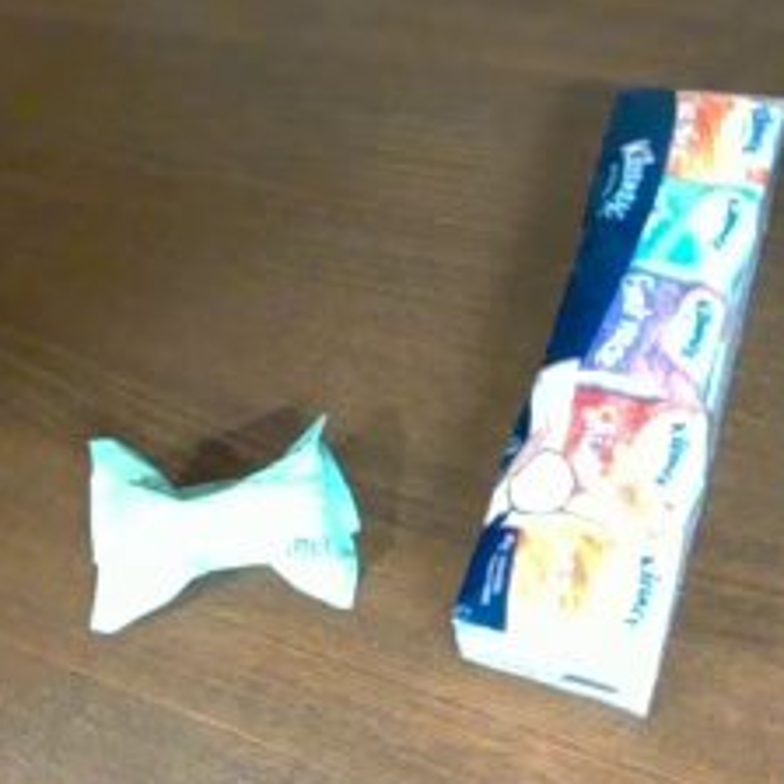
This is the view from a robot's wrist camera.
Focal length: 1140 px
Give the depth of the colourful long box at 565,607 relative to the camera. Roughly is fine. Its depth is about 41 centimetres.
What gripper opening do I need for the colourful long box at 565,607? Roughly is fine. 7 centimetres or so.
